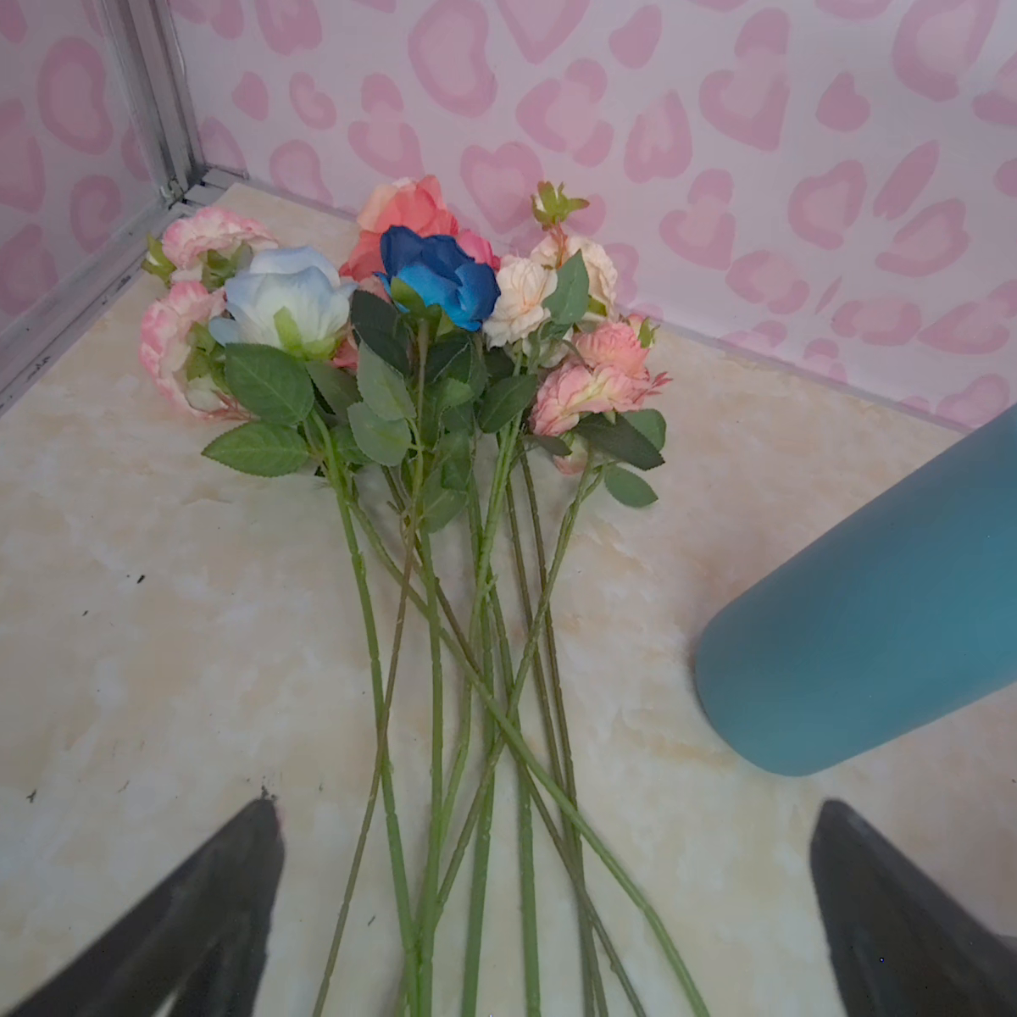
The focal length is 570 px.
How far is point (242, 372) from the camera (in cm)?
33.1
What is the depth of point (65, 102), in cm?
42.0
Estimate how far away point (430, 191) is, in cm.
38.0
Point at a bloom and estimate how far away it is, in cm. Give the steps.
Location: (525, 277)
Edge pixels: (510, 341), (533, 260)
Size in pixels = √((533 - 510)² + (341 - 260)²) = 84 px
True size ≈ 5.5 cm
Distance = focal length · true size / size in pixels = 570 · 5.5 / 84 = 37.3 cm
